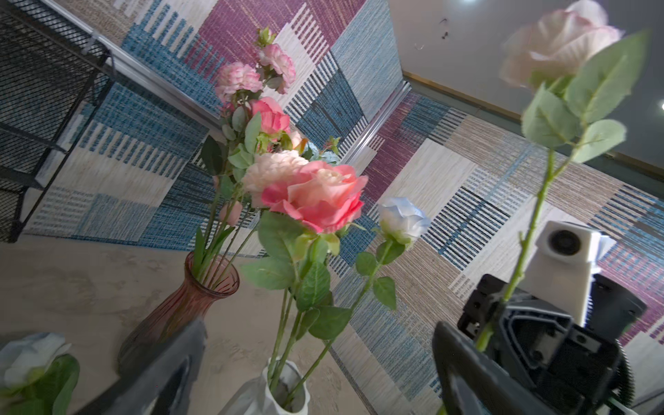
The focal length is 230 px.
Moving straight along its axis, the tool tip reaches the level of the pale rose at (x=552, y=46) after 147 millimetres.
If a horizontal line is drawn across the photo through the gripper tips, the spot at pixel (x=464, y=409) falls below it.
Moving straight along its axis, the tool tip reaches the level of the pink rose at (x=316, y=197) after 91 millimetres.
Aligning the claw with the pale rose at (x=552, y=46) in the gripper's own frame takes 184 millimetres right and 107 millimetres up.
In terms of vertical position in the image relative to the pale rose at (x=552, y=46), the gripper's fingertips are further down.
